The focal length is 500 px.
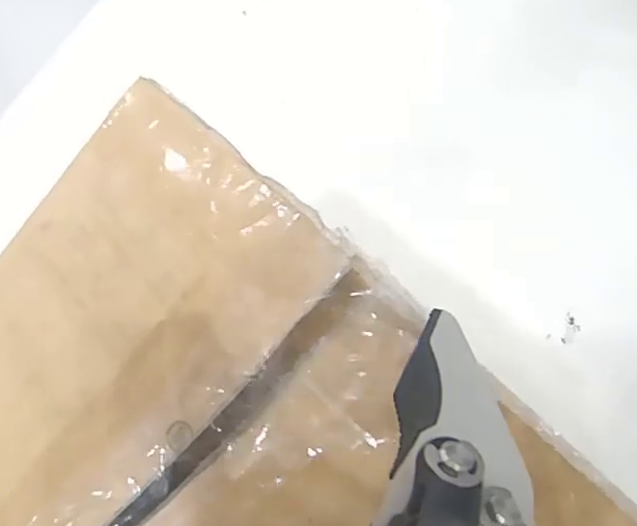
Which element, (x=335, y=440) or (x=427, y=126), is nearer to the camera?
(x=335, y=440)

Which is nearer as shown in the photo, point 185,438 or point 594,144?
point 185,438

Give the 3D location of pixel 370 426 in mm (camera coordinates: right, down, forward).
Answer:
(14, 43, 137)

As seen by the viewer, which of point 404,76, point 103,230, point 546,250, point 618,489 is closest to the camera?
point 103,230

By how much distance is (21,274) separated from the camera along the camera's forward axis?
0.18 meters

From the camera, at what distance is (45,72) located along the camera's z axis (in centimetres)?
43.8

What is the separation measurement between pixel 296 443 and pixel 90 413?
69 mm

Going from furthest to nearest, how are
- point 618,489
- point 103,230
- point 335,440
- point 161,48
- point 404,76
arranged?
point 161,48
point 404,76
point 618,489
point 103,230
point 335,440

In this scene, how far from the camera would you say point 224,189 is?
15.9 cm

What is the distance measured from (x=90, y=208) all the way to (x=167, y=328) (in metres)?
0.06

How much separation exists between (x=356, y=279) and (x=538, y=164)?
20.6cm

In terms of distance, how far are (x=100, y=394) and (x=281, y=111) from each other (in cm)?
26.1

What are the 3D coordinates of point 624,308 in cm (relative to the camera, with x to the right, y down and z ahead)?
(14.5, 2.3, 28.0)

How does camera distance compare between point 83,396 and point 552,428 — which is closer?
point 83,396

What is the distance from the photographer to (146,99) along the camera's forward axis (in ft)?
0.60

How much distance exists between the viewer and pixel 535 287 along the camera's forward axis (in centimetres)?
29.2

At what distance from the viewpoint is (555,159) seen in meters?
0.31

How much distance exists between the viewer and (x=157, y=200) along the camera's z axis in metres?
0.17

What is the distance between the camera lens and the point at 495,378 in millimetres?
281

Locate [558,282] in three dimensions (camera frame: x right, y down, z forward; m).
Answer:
(0.119, 0.011, 0.290)

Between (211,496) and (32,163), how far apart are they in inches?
15.41

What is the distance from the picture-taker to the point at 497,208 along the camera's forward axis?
0.31 metres

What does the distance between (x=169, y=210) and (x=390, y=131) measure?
205 mm
